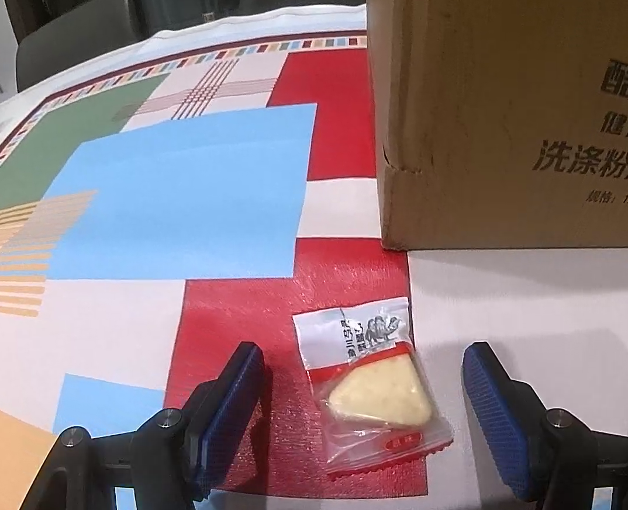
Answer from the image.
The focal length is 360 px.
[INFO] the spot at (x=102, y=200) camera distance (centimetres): 20.8
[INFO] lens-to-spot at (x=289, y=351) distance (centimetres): 13.1
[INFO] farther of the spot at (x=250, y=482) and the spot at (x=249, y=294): spot at (x=249, y=294)
